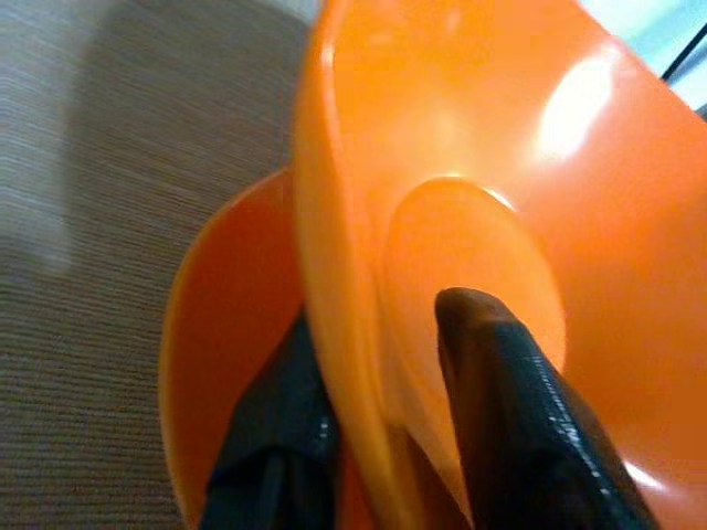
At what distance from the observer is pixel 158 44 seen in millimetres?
163

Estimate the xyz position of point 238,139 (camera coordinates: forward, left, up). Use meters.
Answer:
(0.158, 0.041, 0.044)

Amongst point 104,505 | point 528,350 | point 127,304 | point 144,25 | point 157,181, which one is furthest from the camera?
point 144,25

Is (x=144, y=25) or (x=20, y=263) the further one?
(x=144, y=25)

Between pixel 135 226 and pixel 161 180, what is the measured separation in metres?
0.02

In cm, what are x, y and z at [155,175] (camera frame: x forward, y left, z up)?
(13.4, 6.0, 2.7)

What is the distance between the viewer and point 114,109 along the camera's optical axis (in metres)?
0.14

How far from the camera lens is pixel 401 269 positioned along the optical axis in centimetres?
13.8

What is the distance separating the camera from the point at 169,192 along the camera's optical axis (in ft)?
0.44

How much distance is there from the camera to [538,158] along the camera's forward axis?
0.589 ft

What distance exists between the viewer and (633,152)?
0.595 ft

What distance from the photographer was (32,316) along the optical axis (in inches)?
3.92

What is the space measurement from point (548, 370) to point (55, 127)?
0.14m

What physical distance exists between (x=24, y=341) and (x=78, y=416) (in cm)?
2.0

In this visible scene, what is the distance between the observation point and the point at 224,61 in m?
0.18

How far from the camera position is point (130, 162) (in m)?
0.13

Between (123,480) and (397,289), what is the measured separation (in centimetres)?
8.2

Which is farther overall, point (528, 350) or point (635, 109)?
point (635, 109)

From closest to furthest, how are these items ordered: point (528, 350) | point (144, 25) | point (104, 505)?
point (528, 350), point (104, 505), point (144, 25)

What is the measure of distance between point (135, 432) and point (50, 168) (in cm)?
7.4

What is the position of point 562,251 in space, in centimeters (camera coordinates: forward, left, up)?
(18.6, -8.7, 0.6)

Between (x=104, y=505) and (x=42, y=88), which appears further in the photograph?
(x=42, y=88)

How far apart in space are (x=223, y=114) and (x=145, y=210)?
5.4cm
